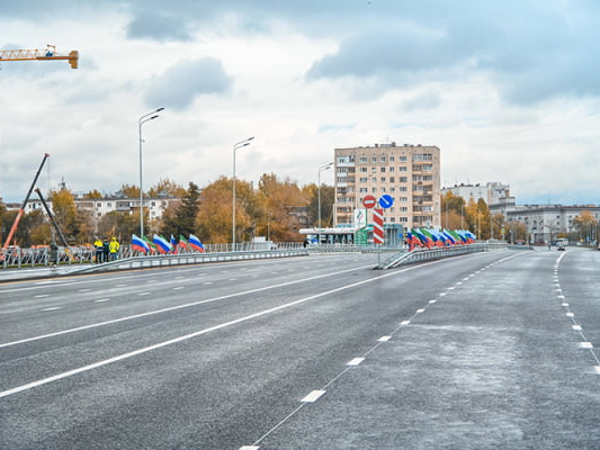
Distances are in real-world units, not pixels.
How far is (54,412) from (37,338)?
18.7ft

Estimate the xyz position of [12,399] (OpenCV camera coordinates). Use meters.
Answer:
(-2.89, 1.76, 7.47)

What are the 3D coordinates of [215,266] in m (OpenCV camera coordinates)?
(-5.22, 2.54, 46.13)

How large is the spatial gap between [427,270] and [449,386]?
93.7ft

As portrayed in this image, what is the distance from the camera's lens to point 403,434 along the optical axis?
618cm

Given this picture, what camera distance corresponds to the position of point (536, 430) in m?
6.34

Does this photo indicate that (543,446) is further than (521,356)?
No

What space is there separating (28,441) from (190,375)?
119 inches

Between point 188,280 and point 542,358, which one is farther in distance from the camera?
point 188,280

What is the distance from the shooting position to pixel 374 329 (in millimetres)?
13410

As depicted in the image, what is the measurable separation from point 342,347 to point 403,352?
980mm

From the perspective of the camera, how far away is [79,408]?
709 centimetres

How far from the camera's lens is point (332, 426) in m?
6.42

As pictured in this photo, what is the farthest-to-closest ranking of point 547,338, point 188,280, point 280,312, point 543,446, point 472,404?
1. point 188,280
2. point 280,312
3. point 547,338
4. point 472,404
5. point 543,446

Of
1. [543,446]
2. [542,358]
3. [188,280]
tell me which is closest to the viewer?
[543,446]

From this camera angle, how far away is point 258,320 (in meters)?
14.9

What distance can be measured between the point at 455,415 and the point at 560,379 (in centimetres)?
237

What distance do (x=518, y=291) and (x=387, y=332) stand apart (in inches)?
434

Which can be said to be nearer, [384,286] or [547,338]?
[547,338]

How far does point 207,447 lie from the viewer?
5.77 metres

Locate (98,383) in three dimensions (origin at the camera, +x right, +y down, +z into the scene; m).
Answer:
(-2.27, 1.78, 8.36)

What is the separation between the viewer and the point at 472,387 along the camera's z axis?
818 cm

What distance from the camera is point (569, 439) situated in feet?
19.9
